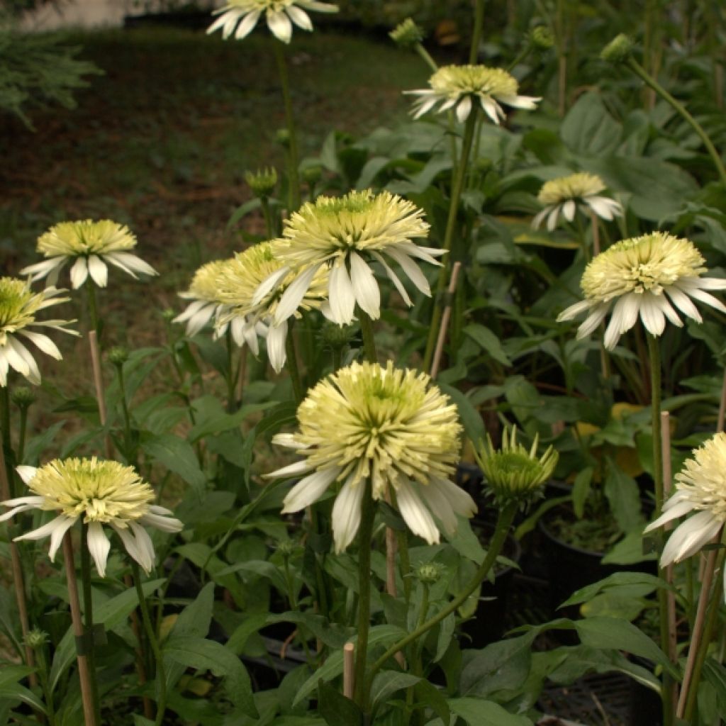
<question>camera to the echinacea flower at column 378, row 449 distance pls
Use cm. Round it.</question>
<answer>63cm.</answer>
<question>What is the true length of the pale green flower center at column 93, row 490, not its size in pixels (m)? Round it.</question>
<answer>0.06m.</answer>
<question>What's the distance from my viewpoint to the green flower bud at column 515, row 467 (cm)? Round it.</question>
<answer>65cm.</answer>
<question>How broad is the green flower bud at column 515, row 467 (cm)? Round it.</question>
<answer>3cm.</answer>
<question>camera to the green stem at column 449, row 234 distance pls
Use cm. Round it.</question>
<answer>97cm.</answer>
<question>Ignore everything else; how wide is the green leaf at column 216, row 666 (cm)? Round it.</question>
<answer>3cm.</answer>
